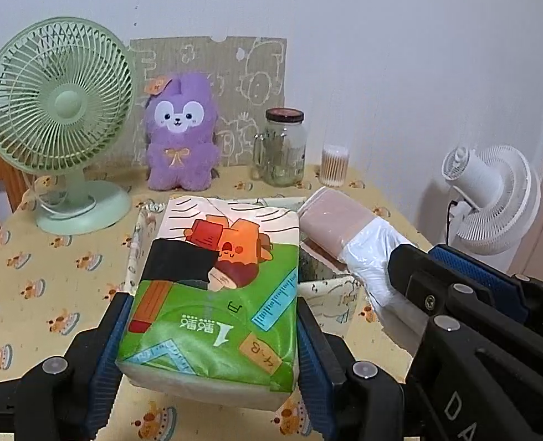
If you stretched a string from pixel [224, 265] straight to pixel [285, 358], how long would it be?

approximately 1.5 inches

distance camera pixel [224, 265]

approximately 4.5 inches

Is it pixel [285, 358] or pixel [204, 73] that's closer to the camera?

pixel [285, 358]

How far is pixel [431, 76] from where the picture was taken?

approximately 29.5 inches

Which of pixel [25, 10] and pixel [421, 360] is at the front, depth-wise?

pixel [421, 360]

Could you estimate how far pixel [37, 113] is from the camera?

approximately 12.9 inches

